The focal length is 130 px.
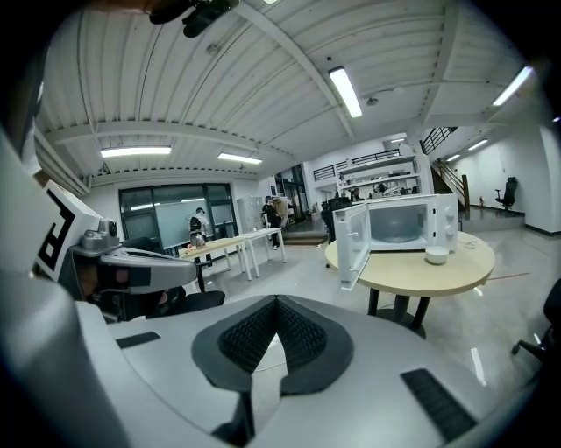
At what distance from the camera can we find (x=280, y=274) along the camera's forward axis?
93.57 inches

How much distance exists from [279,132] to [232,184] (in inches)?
105.57

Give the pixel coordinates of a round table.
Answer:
[399, 269]

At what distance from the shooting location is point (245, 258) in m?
2.24

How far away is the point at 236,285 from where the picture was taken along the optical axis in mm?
2208

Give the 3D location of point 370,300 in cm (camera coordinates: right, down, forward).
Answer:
(78.2, 58.3, 90.4)

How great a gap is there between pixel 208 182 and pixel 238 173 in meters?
1.22

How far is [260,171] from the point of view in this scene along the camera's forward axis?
203.83 inches

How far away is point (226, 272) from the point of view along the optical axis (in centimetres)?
289.7

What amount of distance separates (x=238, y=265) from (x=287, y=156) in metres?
3.58

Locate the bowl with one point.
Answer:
[436, 256]

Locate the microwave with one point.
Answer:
(408, 223)

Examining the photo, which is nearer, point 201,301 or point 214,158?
point 201,301

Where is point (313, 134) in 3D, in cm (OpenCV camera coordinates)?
(94.1, -253.2, 293.5)

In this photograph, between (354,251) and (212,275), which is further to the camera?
(212,275)

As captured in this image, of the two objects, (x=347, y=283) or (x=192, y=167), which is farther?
(x=192, y=167)

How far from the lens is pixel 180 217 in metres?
3.60

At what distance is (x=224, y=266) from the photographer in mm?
3296

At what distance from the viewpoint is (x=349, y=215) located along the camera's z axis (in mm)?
371

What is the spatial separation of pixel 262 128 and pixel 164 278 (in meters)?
3.26
